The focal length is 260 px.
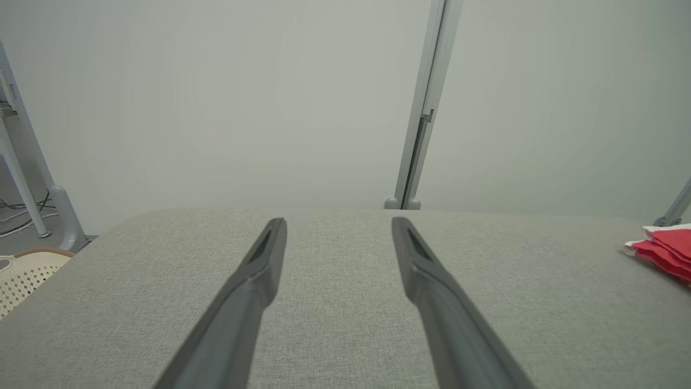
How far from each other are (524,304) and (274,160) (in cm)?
64.1

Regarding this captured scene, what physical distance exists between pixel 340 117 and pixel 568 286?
575 mm

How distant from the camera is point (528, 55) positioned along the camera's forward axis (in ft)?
2.113

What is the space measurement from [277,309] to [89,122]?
76.8 cm

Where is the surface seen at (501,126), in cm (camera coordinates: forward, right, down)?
(72.7, 43.4, -22.1)

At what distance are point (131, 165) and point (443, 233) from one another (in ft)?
2.643

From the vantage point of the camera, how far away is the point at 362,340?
22.9 cm

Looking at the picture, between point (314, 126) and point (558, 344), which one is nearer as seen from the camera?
point (558, 344)

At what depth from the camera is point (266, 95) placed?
0.651 m

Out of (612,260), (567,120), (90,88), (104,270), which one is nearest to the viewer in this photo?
(104,270)

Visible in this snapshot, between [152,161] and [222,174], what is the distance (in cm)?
18.5

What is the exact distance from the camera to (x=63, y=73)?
58.5 centimetres

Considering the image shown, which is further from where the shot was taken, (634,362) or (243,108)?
(243,108)

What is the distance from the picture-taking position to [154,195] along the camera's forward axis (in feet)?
2.474

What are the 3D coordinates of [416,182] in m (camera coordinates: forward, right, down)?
(0.799, 0.214, -0.070)

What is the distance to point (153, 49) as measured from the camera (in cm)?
58.2

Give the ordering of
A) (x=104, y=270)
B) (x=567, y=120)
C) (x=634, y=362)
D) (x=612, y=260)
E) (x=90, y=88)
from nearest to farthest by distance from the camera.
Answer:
(x=634, y=362), (x=104, y=270), (x=612, y=260), (x=90, y=88), (x=567, y=120)

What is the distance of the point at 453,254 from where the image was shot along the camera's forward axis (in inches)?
13.85

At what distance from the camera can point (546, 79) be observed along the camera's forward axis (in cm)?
67.3

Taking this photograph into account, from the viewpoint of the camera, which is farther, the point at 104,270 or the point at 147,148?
the point at 147,148

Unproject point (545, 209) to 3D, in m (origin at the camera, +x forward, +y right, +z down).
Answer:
(0.869, 0.668, 0.011)

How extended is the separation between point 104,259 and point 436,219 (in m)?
0.474

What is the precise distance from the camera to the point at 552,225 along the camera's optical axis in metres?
0.472
